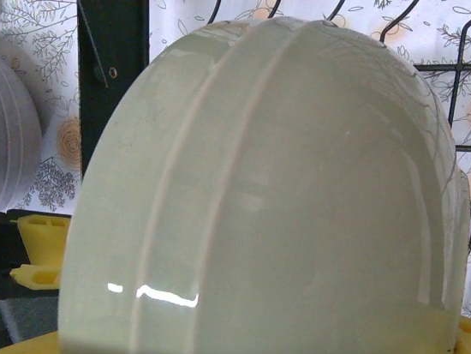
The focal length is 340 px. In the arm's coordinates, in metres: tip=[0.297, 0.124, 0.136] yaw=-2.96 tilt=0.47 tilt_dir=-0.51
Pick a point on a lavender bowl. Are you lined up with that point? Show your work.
Lavender bowl: at (3, 128)
Spot straight below the gripper: (339, 234)
Gap right in the image ≈ -0.217 m
Gap up in the image ≈ 0.071 m
Image right, in the arm's axes = (cos(yaw), sin(yaw)) = (cos(-2.96), sin(-2.96)) = (-0.984, -0.181)
Image up, in the arm's axes = (-sin(yaw), cos(yaw)) = (0.181, -0.984)
Move = gap right × image right + gap up × image up = -0.217 × (-0.984, -0.181) + 0.071 × (0.181, -0.984) = (0.226, -0.031) m
New position = tip + move = (0.297, 0.124) + (0.226, -0.031) = (0.523, 0.093) m
Distance to move = √(0.226² + (-0.031)²) = 0.228 m
Lined up (within 0.02 m)? 0.228 ≥ 0.02, so no
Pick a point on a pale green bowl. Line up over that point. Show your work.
Pale green bowl: at (271, 213)
Spot straight below the gripper: (339, 234)
Gap right in the image ≈ 0.012 m (measured in the arm's xy plane; from this camera angle, the point appears left of the landing spot)
Gap up in the image ≈ 0.039 m
Image right, in the arm's axes = (cos(yaw), sin(yaw)) = (cos(-2.96), sin(-2.96)) = (-0.984, -0.181)
Image up, in the arm's axes = (-sin(yaw), cos(yaw)) = (0.181, -0.984)
Move = gap right × image right + gap up × image up = 0.012 × (-0.984, -0.181) + 0.039 × (0.181, -0.984) = (-0.005, -0.041) m
New position = tip + move = (0.297, 0.124) + (-0.005, -0.041) = (0.292, 0.083) m
Distance to move = √((-0.005)² + (-0.041)²) = 0.041 m
Lined up before moving (within 0.02 m)? 0.041 ≥ 0.02, so no
